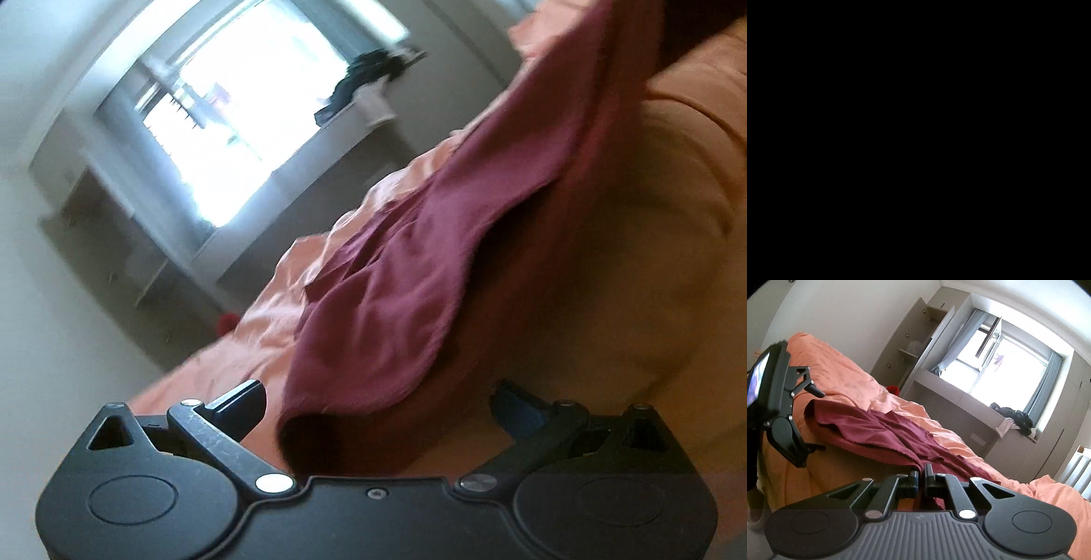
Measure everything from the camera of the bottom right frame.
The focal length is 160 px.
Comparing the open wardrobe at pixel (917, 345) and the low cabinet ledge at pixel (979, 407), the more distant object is the open wardrobe.
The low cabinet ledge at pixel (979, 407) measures 20.1cm across.
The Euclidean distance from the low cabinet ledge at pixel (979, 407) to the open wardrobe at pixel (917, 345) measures 138.2cm.
